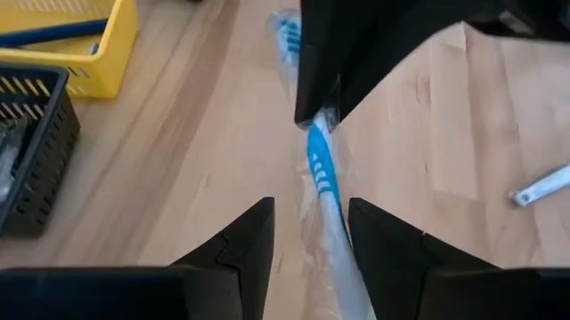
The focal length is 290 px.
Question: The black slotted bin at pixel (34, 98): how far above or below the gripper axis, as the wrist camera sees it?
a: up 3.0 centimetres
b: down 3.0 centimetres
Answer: a

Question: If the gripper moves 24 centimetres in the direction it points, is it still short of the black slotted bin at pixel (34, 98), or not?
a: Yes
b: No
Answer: b

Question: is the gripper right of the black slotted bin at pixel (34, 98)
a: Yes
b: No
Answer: a

